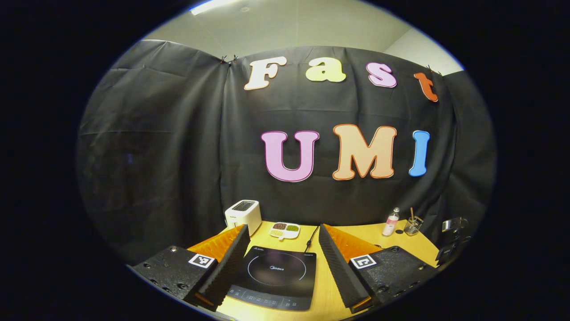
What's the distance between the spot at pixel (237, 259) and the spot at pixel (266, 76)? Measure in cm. 98.1 centimetres
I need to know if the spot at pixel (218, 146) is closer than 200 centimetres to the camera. Yes
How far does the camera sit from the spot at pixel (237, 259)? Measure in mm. 91 millimetres
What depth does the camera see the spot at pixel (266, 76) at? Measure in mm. 755 millimetres
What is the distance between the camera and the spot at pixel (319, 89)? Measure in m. 0.673 metres
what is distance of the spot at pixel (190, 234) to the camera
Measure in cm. 56.8 centimetres
